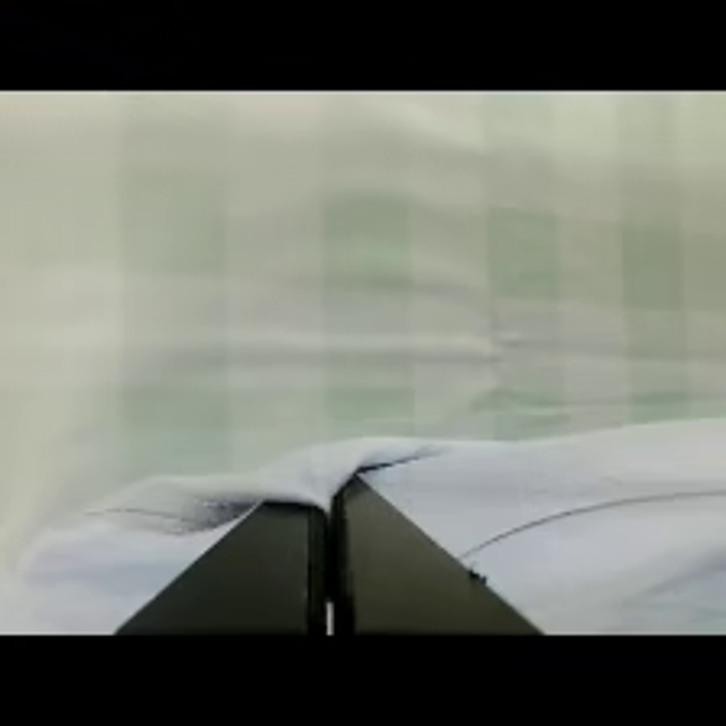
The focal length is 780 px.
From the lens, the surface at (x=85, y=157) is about 26.5 centimetres away.
